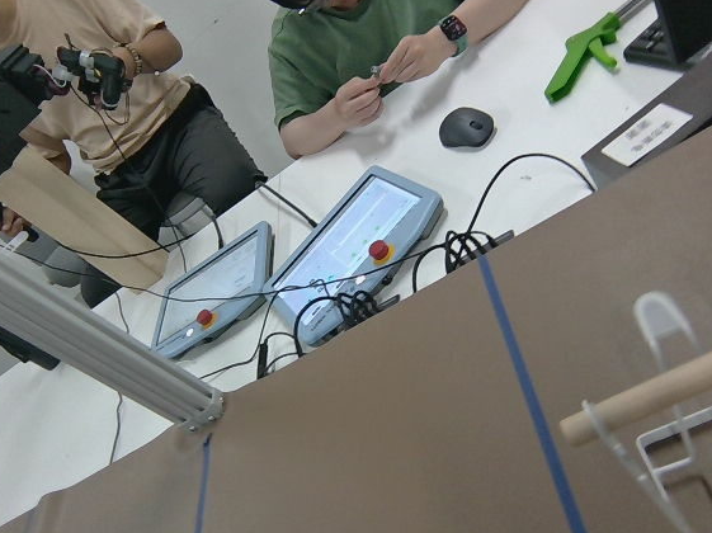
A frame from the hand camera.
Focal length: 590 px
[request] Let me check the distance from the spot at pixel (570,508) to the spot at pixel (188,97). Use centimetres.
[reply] About 158.7 centimetres apart.
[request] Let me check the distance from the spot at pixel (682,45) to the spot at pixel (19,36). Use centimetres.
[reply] About 164.7 centimetres apart.
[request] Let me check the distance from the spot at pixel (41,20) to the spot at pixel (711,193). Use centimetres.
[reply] About 169.2 centimetres apart.
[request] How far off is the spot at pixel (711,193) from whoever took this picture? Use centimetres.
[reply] Depth: 49.9 centimetres.
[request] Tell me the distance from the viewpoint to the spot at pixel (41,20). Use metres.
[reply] Estimated at 1.583 metres.
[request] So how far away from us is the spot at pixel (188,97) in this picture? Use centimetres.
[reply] Close to 170.8 centimetres.
